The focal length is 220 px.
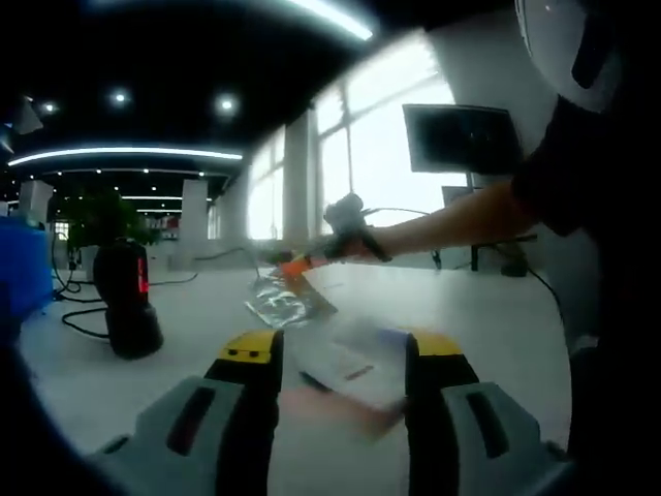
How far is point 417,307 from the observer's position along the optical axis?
1.303ft

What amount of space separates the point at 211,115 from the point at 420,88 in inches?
107.59

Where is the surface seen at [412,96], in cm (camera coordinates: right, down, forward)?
(60.3, -118.4, 138.2)

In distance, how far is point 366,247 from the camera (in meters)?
0.414

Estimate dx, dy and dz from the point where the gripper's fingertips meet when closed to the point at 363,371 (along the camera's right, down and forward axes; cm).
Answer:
(3.0, 8.0, 7.6)

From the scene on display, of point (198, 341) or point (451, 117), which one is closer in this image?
point (198, 341)

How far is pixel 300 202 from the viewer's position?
2.577 meters

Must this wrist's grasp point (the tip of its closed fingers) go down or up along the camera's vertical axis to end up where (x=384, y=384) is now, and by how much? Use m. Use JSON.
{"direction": "down", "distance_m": 0.080}

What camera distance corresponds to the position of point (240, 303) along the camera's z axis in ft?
1.572

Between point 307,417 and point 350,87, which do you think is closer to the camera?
point 307,417

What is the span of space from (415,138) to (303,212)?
177.5 centimetres

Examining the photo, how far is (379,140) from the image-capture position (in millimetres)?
1703

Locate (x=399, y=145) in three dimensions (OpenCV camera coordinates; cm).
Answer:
(49.2, -79.2, 156.4)

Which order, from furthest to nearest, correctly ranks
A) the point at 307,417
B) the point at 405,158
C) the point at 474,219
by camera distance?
the point at 405,158
the point at 474,219
the point at 307,417

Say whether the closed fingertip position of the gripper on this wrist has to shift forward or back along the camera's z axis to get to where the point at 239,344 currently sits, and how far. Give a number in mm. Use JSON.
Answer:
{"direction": "back", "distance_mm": 32}

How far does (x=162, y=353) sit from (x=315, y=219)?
90.20 inches

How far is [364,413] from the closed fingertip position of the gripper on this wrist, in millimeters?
91

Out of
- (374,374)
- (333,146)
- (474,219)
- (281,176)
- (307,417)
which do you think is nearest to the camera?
(307,417)

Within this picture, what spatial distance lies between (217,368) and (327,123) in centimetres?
254.8

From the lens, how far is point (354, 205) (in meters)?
0.383

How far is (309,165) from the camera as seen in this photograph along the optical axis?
8.040ft

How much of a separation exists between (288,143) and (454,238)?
3.001 m

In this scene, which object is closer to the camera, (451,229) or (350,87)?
(451,229)

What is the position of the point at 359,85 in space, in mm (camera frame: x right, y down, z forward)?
(233, -1616, 1784)

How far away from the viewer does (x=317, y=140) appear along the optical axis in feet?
7.715

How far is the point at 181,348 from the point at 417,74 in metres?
2.057

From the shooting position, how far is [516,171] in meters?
0.797
